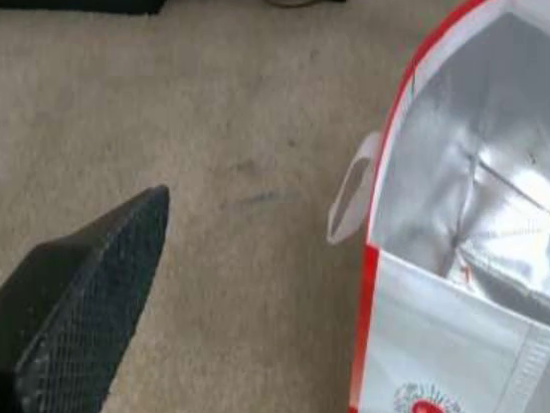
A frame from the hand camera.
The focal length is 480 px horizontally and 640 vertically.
**Tell me how far it is between the spot at x=121, y=277 and the spot at x=222, y=148. [millimetres] A rough figure will do.**
655

**Estimate how far from the lens the spot at x=222, y=148 is. [millimetres] A rough figure will do.**
745

**For my depth test, please say which of the spot at x=121, y=277 and the spot at x=28, y=364 is the farther object.**
spot at x=121, y=277

**How far into the scene is the spot at x=508, y=42, counting from the camera? [millimetres] A rough figure will do.**
406

